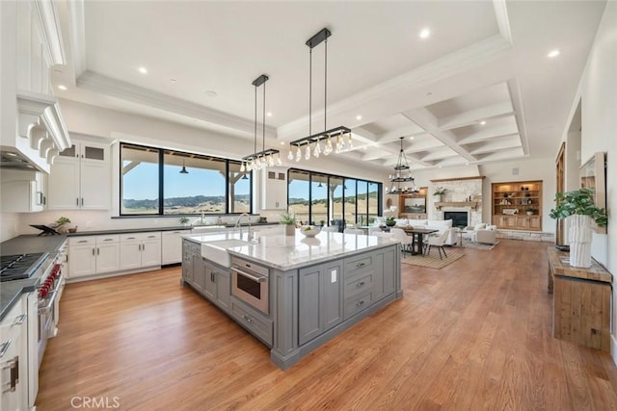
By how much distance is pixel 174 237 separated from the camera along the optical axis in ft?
17.0

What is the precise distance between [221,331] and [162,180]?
4.26m

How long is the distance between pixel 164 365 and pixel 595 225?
4.34m

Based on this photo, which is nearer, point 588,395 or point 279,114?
point 588,395

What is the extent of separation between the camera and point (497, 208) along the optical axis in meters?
10.9

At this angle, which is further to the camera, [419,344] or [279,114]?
[279,114]

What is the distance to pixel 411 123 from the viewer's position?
5.98 metres

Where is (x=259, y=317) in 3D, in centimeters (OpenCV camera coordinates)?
(-47, 108, 232)

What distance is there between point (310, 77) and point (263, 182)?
12.3 feet

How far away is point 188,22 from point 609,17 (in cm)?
399

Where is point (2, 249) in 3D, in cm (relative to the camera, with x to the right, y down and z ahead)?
(-325, 47, 256)

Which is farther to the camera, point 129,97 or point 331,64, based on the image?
point 129,97

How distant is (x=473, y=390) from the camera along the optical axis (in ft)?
5.89

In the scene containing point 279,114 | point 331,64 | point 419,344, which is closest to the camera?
point 419,344

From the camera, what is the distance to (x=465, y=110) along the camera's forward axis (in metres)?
5.09

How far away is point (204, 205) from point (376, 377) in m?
5.50

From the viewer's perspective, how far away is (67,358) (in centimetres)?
214

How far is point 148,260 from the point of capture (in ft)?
15.8

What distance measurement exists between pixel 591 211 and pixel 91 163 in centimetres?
709

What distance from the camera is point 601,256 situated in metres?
2.59

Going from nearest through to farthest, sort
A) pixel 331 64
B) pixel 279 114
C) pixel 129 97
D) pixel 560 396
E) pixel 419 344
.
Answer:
pixel 560 396, pixel 419 344, pixel 331 64, pixel 129 97, pixel 279 114

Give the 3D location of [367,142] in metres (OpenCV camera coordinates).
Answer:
(1.68, -1.77, 6.83)

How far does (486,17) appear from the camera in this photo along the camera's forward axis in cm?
250
